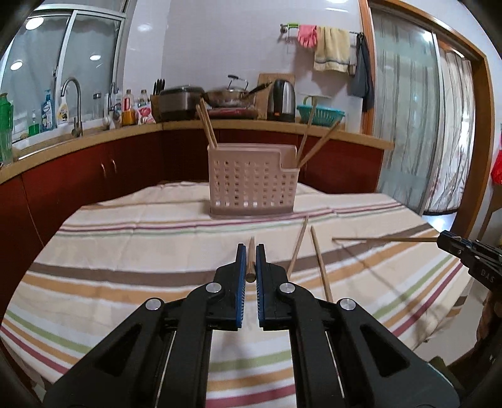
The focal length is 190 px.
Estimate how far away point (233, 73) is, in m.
1.231
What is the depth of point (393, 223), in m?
0.403
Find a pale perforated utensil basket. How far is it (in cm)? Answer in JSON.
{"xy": [253, 179], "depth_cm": 37.7}
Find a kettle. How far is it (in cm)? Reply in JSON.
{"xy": [281, 109], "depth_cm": 86.5}
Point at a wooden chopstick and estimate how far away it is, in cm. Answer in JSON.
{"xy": [306, 221], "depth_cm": 40.2}
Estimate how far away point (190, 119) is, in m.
1.077
